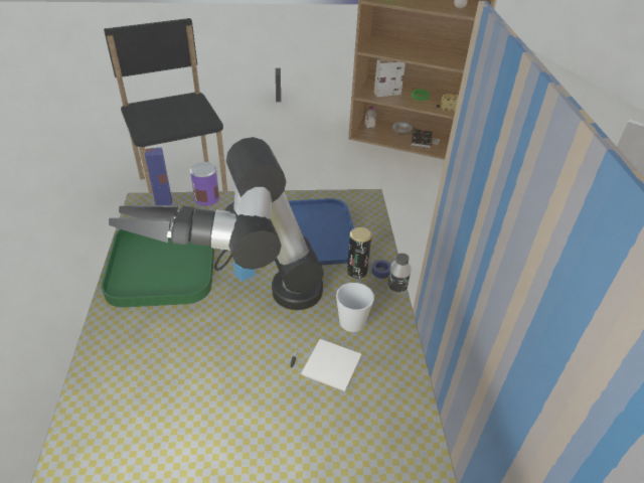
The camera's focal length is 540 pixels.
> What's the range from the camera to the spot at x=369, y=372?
1.17 meters.
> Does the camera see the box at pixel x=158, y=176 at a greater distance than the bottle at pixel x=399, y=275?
Yes.
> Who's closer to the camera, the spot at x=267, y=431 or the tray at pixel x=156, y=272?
The spot at x=267, y=431.
